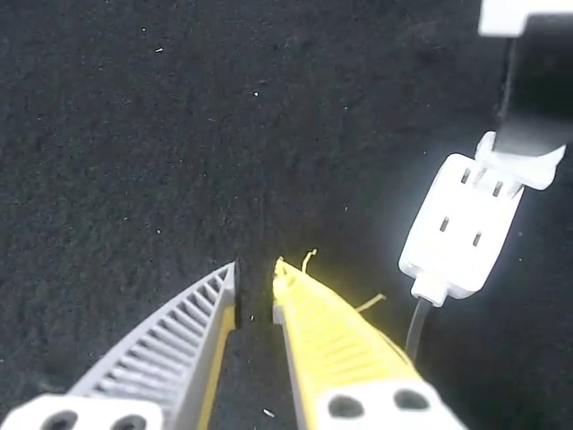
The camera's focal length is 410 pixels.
<question>i need the depth for point (548, 249)
[A] 34.4 cm [B] 16.2 cm [C] 154.2 cm [D] 72.8 cm</question>
<answer>B</answer>
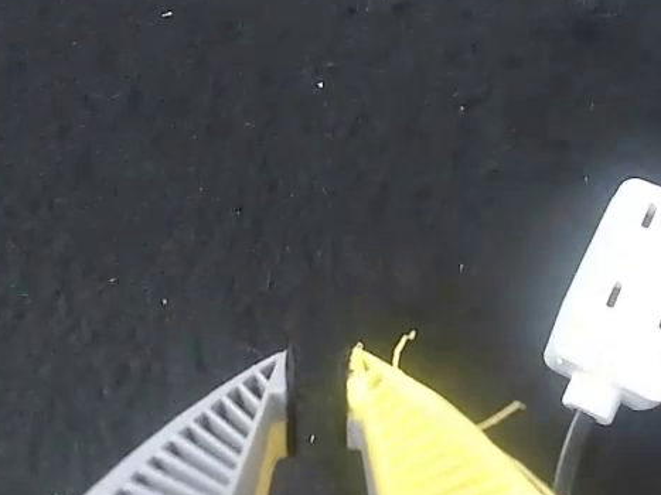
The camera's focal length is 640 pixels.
<question>i need the depth for point (334, 382)
[A] 11.2 cm [B] 16.9 cm</question>
<answer>B</answer>
